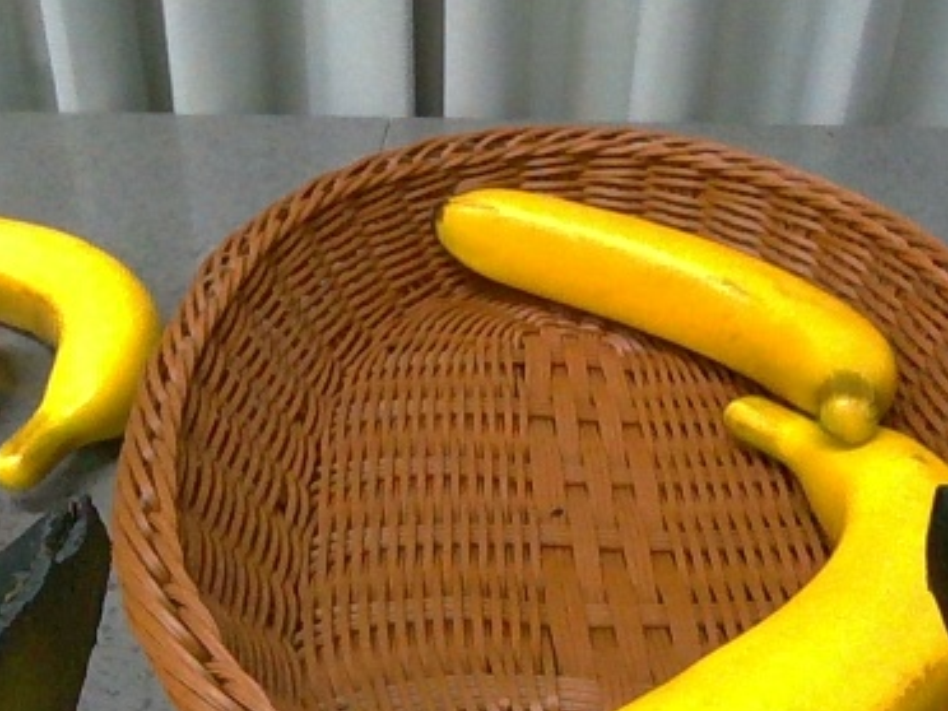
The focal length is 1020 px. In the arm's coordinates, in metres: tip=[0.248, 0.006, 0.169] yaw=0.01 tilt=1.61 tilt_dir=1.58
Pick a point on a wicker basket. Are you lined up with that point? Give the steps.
Wicker basket: pixel (355, 434)
Spot straight below the gripper: below the picture
Offset right in the picture ≈ -0.029 m
Offset up in the picture ≈ 0.207 m
Picture right, in the arm's axes = (cos(yaw), sin(yaw)) = (cos(0.01), sin(0.01)) = (1.000, 0.010)
Picture up, in the arm's axes = (-sin(yaw), cos(yaw)) = (-0.010, 1.000)
Move = offset right · picture right + offset up · picture up = -0.029 · (1.000, 0.010) + 0.207 · (-0.010, 1.000) = (-0.031, 0.207) m
New position = tip + move = (0.248, 0.006) + (-0.031, 0.207) = (0.217, 0.213) m
Distance to move = √((-0.031)² + 0.207²) = 0.209 m
Lined up (within 0.02 m)? 0.209 ≥ 0.02, so no
